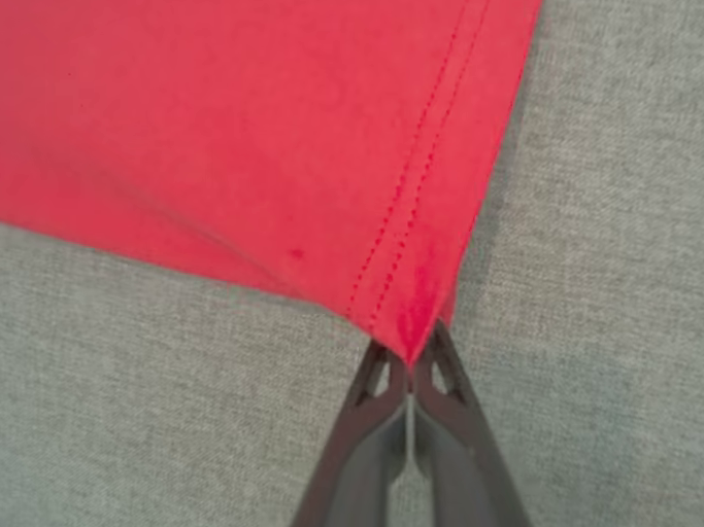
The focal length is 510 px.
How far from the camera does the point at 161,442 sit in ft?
0.479

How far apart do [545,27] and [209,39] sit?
0.089 metres

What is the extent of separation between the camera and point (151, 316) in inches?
5.78

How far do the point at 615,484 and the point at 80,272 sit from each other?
6.10 inches

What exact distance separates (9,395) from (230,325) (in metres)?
0.079

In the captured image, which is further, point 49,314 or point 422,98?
point 49,314

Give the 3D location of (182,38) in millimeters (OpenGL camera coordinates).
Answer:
(-46, 62, -146)

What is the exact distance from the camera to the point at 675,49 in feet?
0.387

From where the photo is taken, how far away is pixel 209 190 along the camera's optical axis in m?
0.137

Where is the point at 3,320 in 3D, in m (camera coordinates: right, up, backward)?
(-0.106, -0.018, -0.161)

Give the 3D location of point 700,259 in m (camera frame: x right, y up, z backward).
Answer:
(0.081, 0.001, -0.112)

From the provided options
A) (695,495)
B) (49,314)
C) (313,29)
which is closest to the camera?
(695,495)

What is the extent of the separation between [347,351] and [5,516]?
128mm

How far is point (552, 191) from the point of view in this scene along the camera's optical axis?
121mm

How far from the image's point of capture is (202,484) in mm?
143

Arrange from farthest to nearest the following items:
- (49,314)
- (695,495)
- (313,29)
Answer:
(49,314), (313,29), (695,495)

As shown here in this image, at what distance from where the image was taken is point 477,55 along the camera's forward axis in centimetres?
12.5

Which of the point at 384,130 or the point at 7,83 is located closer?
the point at 384,130

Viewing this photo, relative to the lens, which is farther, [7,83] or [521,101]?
[7,83]

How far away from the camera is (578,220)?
0.391ft

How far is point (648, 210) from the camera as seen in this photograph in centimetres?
11.6

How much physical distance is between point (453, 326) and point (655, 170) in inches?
2.39
